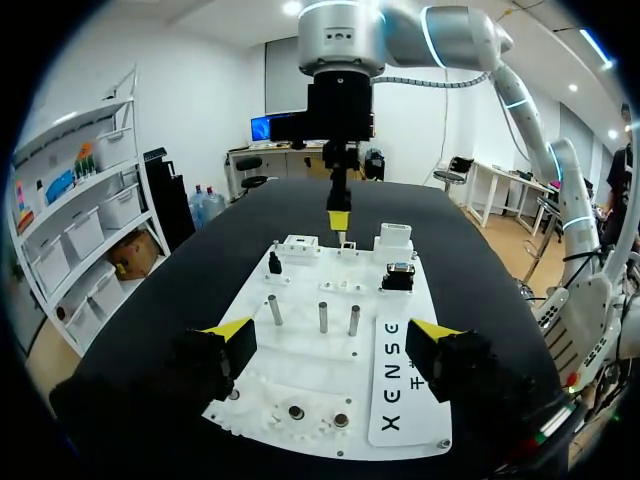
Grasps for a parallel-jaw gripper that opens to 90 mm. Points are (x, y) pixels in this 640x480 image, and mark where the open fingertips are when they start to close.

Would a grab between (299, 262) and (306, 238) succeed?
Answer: Yes

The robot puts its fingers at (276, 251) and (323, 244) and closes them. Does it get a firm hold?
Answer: Yes

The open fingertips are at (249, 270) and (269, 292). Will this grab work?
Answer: No

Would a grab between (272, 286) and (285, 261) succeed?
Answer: Yes

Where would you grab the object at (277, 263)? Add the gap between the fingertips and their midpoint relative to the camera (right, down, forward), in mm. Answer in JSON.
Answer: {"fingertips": [[262, 271], [292, 274]], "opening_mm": 43, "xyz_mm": [-72, 38, 279]}

